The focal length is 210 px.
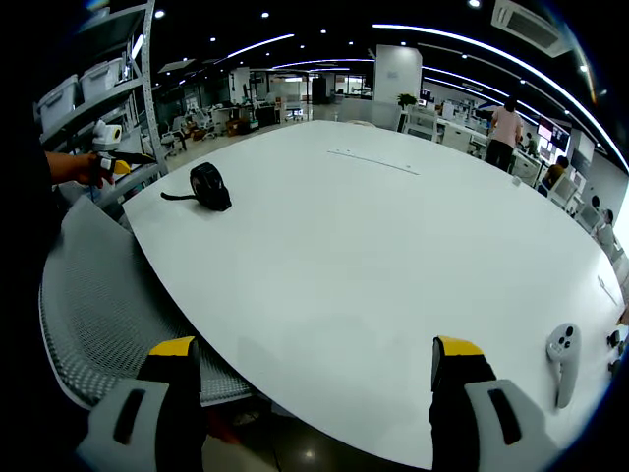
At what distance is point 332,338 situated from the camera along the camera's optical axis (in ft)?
0.644

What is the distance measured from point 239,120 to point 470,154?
4.582 metres

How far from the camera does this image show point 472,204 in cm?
40.8

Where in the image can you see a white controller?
(563, 350)

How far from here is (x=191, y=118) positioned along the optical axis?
12.554 feet

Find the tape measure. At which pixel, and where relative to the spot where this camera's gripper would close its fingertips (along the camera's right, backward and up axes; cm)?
[209, 186], offset (-20.5, -21.8, 16.8)

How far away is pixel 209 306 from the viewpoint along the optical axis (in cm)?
21.9

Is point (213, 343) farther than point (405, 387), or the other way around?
point (213, 343)

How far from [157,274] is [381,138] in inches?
36.71

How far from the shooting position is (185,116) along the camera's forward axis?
3592 millimetres

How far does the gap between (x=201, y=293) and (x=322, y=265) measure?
0.164 m

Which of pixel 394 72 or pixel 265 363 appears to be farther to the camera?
pixel 394 72

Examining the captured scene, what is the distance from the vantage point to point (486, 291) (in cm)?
22.5

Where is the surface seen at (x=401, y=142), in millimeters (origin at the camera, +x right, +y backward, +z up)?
(373, -793, 448)

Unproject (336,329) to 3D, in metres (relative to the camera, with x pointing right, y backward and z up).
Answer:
(0.020, -0.204, -0.091)

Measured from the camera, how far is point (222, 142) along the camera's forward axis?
362.8cm

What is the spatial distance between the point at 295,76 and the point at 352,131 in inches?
241.21

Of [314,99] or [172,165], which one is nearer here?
[172,165]

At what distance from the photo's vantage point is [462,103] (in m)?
3.676
